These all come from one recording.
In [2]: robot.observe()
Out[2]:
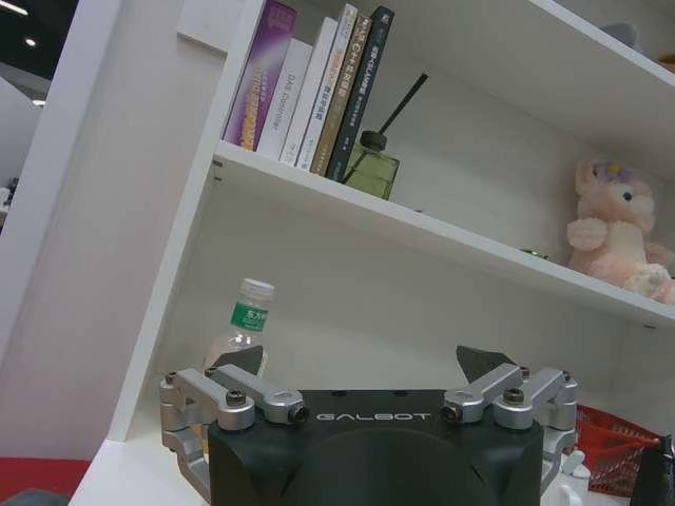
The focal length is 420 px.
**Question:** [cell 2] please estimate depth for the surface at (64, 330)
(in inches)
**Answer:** Around 25.4 in

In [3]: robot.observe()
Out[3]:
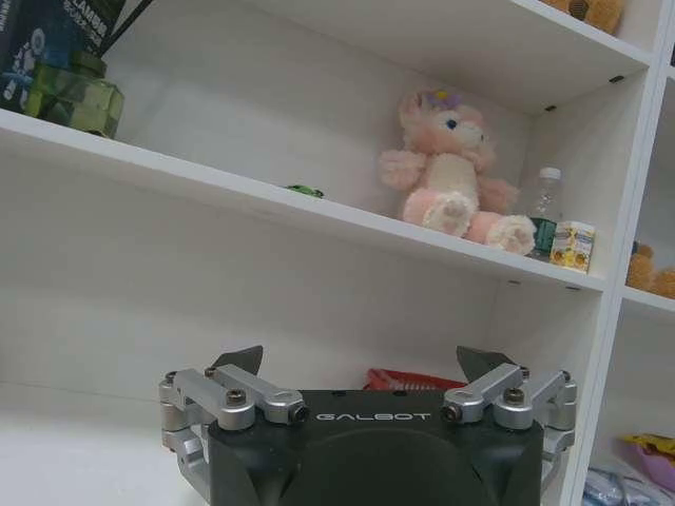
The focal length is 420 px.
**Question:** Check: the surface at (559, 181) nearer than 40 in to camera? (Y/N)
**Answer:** Y

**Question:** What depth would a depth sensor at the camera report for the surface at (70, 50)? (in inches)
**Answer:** Around 21.6 in

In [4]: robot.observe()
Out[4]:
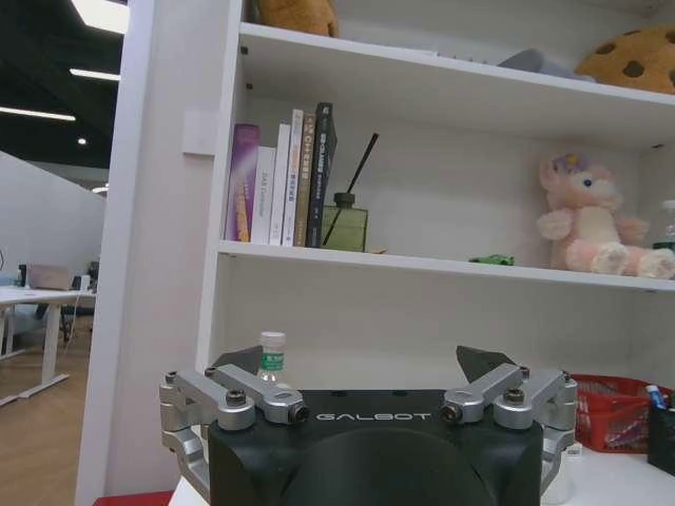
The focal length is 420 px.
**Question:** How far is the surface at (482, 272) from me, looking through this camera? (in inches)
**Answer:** Around 27.5 in

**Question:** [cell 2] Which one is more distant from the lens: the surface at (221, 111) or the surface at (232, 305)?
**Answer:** The surface at (232, 305)

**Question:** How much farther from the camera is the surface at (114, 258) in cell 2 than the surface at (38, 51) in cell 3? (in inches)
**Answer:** 6.6 in

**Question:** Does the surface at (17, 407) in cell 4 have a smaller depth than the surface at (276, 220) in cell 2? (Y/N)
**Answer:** N

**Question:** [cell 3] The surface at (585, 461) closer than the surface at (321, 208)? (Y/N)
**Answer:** N

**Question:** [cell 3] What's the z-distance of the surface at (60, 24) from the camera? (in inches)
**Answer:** Around 20.5 in

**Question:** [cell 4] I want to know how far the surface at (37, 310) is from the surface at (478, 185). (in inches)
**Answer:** Around 192.3 in

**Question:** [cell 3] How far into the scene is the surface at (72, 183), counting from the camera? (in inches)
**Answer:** Around 24.5 in

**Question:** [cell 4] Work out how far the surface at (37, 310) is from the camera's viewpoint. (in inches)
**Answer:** Around 170.2 in

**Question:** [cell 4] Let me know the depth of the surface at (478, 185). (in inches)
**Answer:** Around 37.8 in

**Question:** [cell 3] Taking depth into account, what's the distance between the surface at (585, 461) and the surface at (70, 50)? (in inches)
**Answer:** Around 36.1 in

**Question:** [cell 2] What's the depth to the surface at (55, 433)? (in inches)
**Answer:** Around 25.5 in

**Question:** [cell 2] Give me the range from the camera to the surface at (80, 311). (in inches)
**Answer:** Around 25.6 in

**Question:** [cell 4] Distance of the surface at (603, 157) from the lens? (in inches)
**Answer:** Around 39.7 in

